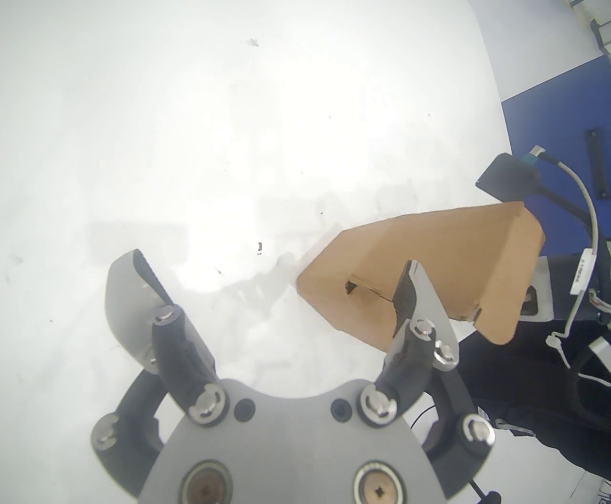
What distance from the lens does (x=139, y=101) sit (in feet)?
0.602

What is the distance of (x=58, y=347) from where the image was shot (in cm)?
15.9

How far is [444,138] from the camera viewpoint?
33.1cm

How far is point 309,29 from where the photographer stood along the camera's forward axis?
0.246 metres

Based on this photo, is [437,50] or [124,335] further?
[437,50]

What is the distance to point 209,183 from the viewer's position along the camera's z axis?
20.5 centimetres

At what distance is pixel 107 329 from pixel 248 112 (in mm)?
227

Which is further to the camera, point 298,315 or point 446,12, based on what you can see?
point 446,12

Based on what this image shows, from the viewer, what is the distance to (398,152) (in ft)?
0.966

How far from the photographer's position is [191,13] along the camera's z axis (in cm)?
19.8

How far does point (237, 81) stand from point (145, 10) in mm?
99

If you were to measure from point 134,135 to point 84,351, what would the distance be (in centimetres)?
17.6

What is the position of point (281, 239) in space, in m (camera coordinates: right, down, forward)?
(-0.016, -0.013, 0.230)

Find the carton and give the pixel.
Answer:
(430, 258)

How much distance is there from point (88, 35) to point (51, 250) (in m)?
0.181

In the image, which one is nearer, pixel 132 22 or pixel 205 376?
pixel 205 376

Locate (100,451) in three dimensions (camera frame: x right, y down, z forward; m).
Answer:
(-0.053, 0.054, 0.055)

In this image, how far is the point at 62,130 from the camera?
16.3 cm
